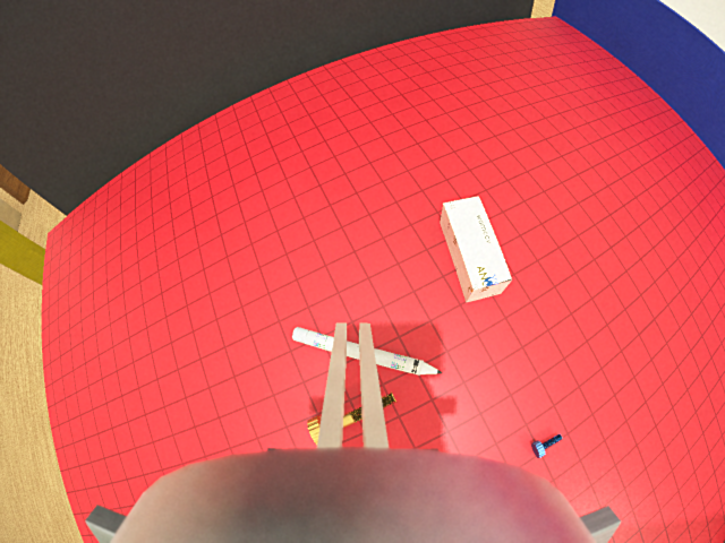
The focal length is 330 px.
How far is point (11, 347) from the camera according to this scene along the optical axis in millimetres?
1148

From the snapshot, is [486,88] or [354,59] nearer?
[486,88]

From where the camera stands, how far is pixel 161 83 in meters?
0.382

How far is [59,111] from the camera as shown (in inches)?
12.12

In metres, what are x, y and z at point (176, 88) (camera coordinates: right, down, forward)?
(-0.291, -0.285, 0.404)

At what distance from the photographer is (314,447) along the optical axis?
0.234 m

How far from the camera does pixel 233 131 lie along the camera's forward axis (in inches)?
15.05

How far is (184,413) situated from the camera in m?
0.254

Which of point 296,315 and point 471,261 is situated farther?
point 296,315

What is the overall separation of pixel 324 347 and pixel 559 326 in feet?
0.651

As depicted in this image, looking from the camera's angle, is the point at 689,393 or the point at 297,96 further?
the point at 297,96

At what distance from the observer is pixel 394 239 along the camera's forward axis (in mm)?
294

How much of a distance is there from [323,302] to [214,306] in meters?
0.107

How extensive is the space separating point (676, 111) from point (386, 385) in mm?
623

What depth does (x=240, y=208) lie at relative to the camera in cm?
33.0

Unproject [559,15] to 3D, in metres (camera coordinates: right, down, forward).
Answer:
(0.396, -0.516, 0.439)

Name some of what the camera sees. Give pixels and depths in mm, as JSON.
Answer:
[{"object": "box", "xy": [474, 249], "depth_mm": 245}, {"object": "bolt", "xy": [347, 417], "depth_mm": 226}, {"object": "marker", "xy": [352, 352], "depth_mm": 250}]

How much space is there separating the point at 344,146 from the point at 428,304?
0.196 meters
